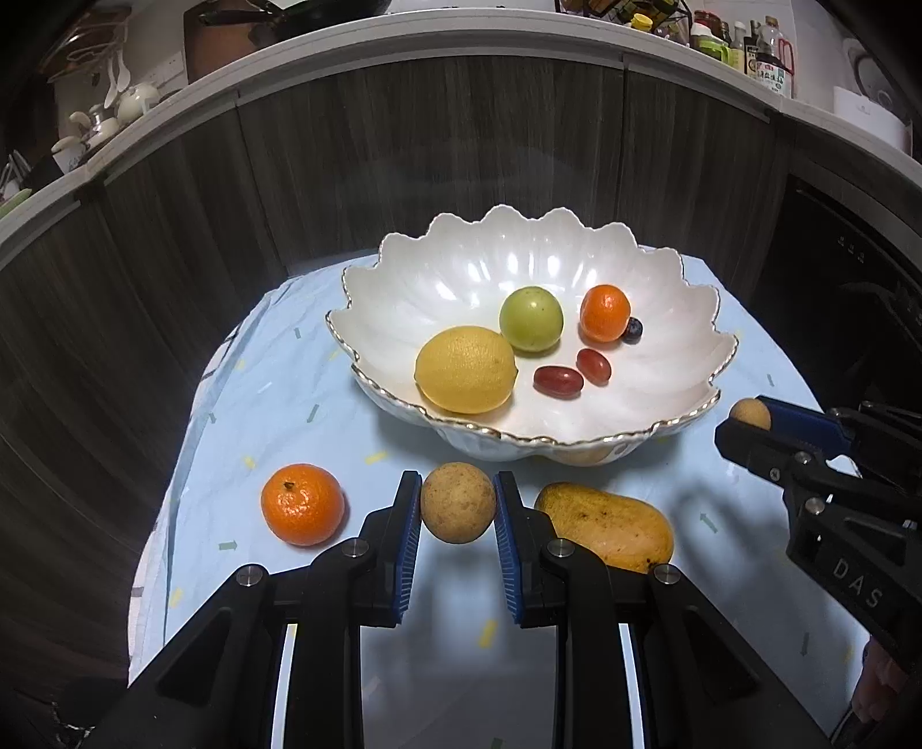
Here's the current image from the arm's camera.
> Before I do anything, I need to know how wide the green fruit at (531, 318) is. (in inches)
Approximately 1.8 inches.
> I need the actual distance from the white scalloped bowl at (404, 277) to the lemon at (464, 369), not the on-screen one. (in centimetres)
Approximately 14.0 centimetres.
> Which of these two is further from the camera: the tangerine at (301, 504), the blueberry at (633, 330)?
The blueberry.
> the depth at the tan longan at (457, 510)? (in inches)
Approximately 4.0 inches.
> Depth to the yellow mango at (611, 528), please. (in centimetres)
Approximately 14.2 centimetres.
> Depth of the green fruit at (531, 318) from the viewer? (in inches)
Approximately 9.4 inches.
